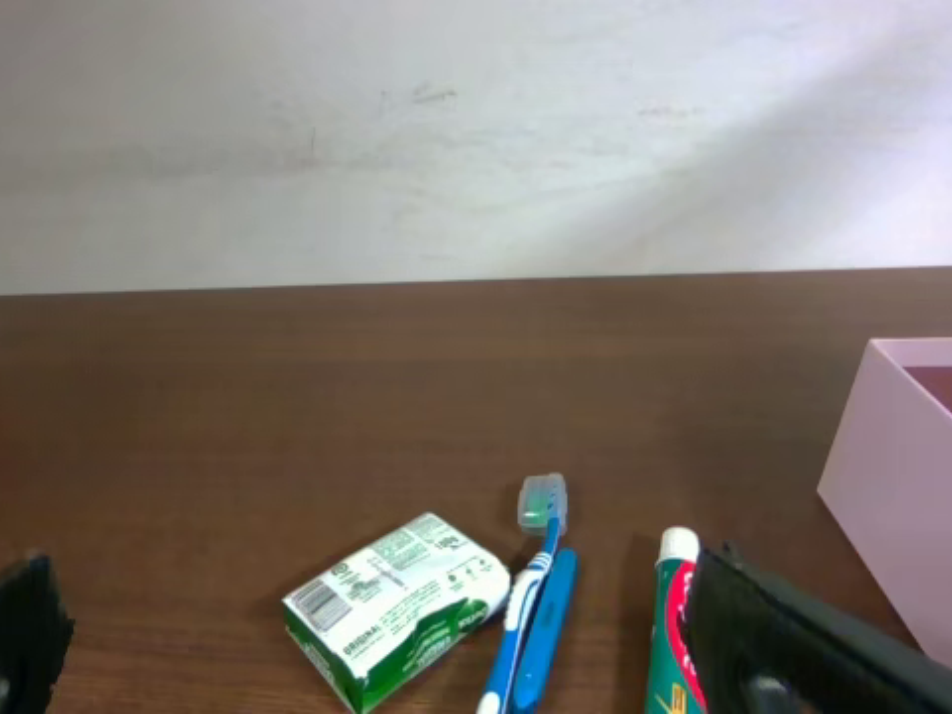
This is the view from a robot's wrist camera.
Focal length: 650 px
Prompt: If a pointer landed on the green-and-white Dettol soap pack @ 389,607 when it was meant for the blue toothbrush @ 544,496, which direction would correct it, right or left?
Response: right

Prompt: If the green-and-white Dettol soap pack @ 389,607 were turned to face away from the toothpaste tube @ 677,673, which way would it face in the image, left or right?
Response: left

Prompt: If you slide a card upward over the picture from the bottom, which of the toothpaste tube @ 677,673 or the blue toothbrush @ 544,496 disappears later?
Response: the blue toothbrush

